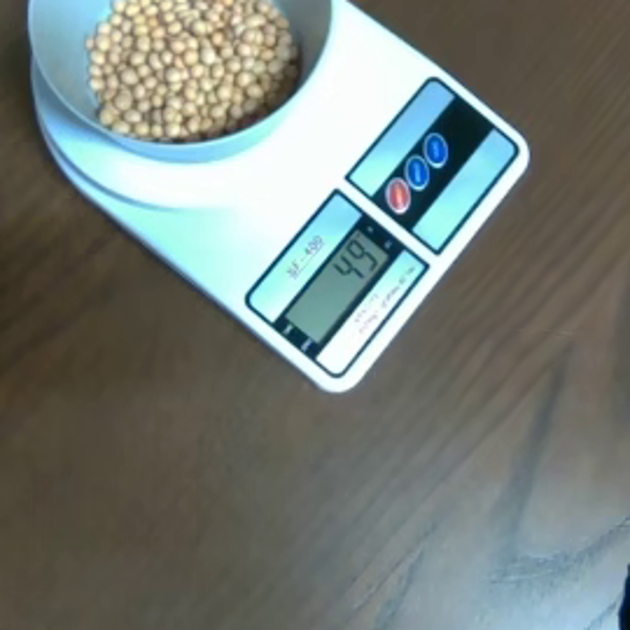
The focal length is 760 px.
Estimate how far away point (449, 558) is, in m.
0.331
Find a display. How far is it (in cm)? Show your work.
Pixel: (355, 262)
Endpoints: (302, 329), (372, 242)
Apparent size = sqrt((372 - 302)^2 + (329 - 242)^2) = 112 px
Physical size: about 5.1 cm
Distance = focal length * physical size / apparent size = 760 * 5.1 / 112 = 34.6 cm
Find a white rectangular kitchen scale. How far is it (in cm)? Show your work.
Pixel: (313, 229)
Endpoints: (166, 262), (364, 15)
Apparent size = sqrt((364 - 166)^2 + (262 - 15)^2) = 317 px
Physical size: about 15.3 cm
Distance = focal length * physical size / apparent size = 760 * 15.3 / 317 = 36.7 cm
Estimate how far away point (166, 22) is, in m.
0.335
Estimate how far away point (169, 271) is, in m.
0.359
